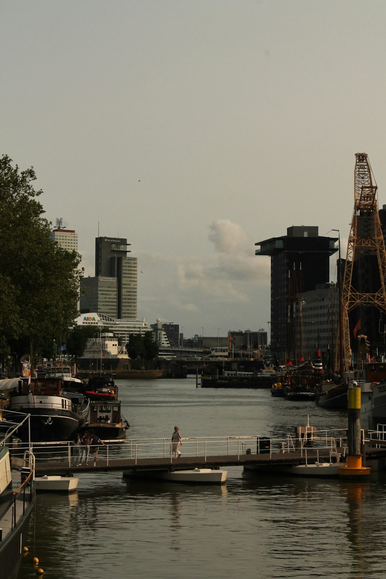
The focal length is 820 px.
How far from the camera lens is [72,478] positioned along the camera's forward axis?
41.7 metres

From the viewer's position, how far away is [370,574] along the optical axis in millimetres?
26828

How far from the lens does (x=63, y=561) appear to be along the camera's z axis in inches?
1112

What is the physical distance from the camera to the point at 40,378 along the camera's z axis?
235 ft

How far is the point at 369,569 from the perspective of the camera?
27.5m

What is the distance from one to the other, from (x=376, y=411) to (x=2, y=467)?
53411mm

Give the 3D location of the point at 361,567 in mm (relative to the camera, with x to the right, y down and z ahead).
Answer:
(5661, 9357, 27672)

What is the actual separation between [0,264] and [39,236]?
28.4 ft

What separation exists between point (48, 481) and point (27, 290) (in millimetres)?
36162

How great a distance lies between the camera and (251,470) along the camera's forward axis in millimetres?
48875

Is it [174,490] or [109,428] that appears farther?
[109,428]

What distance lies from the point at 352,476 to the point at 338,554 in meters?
17.4

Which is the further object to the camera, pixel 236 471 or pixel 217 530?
pixel 236 471

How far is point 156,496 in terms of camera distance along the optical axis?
41375 millimetres

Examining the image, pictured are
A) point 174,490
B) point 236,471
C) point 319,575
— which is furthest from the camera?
point 236,471

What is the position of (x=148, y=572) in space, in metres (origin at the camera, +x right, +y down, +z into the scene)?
(-1.46, 9.24, 26.91)

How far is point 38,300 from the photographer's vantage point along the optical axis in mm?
75188

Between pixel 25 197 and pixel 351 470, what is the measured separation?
4551 centimetres

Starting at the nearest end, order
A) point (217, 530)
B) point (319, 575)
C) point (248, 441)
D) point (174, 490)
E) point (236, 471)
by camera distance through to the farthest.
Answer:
point (319, 575) < point (217, 530) < point (174, 490) < point (236, 471) < point (248, 441)

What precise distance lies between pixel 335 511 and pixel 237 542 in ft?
25.5

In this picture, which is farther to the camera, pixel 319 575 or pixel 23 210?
pixel 23 210

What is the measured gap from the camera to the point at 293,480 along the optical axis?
152ft

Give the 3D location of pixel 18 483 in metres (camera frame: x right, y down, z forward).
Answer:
(-6.02, 6.67, 28.39)
